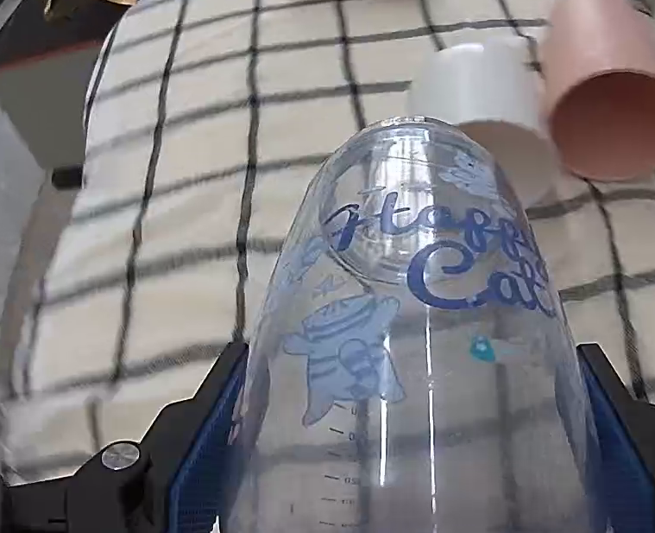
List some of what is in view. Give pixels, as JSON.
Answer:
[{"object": "clear plastic cup", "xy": [418, 373]}]

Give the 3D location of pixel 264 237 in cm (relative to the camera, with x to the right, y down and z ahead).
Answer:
(-3.0, -1.4, 25.4)

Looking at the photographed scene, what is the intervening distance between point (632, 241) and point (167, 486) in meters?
0.232

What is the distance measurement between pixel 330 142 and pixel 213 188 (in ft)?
0.222

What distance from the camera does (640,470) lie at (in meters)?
0.069

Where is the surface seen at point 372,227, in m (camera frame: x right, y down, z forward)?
(0.009, -0.008, 0.105)

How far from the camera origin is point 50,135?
0.666 meters

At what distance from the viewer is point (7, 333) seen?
32.60 inches

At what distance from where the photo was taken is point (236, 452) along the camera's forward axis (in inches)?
3.48

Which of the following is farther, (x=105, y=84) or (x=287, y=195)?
(x=105, y=84)

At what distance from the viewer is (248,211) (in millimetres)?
263

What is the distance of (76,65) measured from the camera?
0.558 m

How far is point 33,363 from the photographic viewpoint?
0.237m

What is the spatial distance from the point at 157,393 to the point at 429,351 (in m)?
0.172

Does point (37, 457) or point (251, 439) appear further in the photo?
point (37, 457)

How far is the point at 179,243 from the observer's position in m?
0.259

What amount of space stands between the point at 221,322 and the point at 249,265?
1.20 inches

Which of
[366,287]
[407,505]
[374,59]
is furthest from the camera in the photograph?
[374,59]
